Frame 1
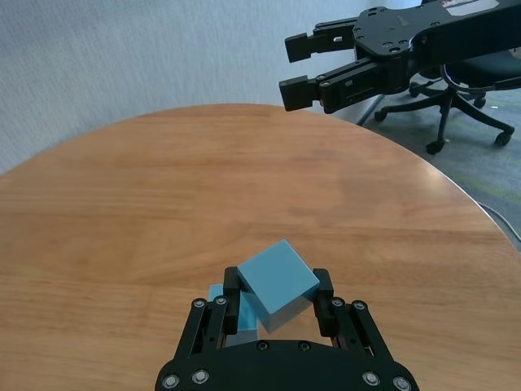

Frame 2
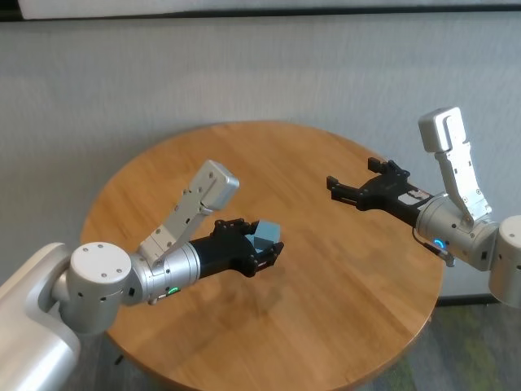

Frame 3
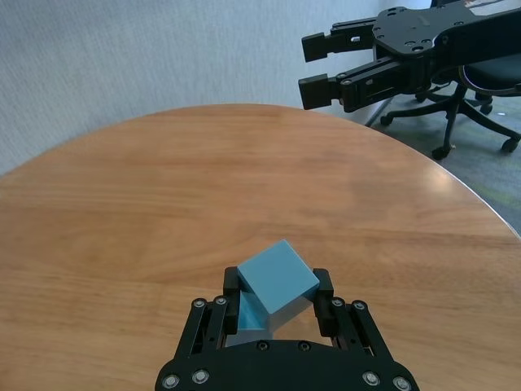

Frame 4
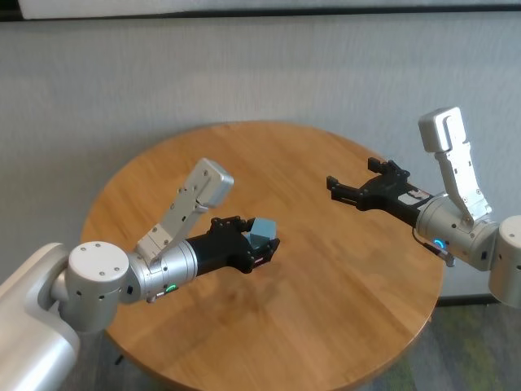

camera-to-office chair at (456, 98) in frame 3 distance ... 155 cm.
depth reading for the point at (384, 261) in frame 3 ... 28 cm.
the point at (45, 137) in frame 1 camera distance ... 43 cm.
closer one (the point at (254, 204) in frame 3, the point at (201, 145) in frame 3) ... The point at (254, 204) in frame 3.
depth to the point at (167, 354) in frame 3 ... 23 cm.
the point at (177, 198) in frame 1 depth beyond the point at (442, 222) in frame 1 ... 5 cm.
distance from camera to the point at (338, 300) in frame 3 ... 15 cm.
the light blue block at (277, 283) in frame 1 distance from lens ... 16 cm.
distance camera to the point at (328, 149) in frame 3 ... 39 cm.
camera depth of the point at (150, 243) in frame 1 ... 31 cm.
